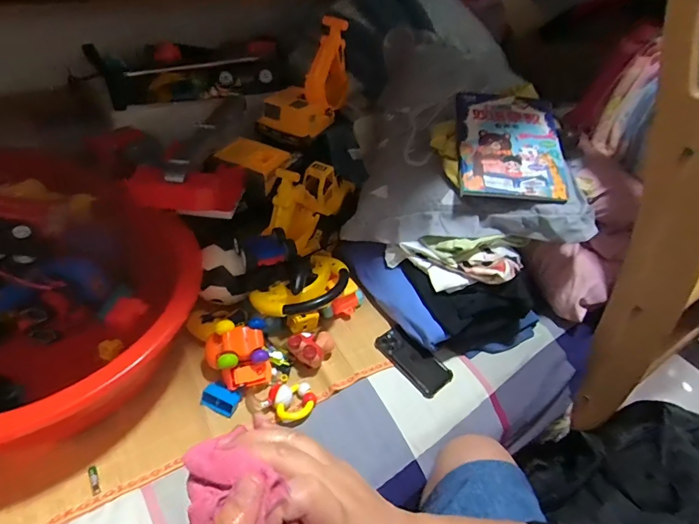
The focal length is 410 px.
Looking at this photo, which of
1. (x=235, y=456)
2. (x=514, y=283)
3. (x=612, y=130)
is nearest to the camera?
(x=235, y=456)

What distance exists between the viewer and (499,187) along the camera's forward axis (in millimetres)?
760

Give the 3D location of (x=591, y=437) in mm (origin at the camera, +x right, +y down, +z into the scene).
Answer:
(545, 396, 954)

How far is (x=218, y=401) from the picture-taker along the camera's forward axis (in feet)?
2.250

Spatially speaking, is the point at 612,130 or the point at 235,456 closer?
the point at 235,456

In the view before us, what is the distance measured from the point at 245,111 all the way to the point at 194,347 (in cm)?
68.3

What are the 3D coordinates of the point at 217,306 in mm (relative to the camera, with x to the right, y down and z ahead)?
(-264, 89, 822)

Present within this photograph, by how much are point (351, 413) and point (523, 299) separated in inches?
14.59

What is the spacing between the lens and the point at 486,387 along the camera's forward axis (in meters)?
0.777

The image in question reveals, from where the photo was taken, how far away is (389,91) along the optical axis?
4.142 feet

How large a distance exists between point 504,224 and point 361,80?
0.768m

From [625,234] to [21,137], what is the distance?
148.1 cm

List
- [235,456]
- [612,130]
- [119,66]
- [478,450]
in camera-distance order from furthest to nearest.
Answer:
[119,66] → [612,130] → [478,450] → [235,456]

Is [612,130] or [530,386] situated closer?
[530,386]

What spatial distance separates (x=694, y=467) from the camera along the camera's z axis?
88.4 centimetres

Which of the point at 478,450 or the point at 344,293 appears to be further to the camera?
the point at 344,293

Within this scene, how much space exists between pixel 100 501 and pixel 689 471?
1101 millimetres

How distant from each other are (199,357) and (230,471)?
56.1 cm

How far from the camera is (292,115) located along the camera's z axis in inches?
44.23

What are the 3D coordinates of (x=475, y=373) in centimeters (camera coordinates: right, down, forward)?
(23.4, 20.8, 78.1)

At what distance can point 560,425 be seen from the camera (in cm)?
95.6

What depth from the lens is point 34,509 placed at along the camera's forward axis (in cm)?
55.8

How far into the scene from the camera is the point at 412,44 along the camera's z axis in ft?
3.888
